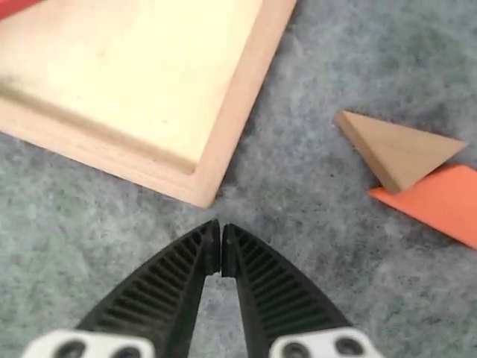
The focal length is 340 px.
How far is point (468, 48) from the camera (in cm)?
12.4
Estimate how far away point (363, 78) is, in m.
0.12
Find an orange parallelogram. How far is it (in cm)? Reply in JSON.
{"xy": [441, 201], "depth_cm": 12.7}
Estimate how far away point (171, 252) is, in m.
0.11
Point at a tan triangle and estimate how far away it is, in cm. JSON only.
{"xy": [399, 153], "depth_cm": 11.9}
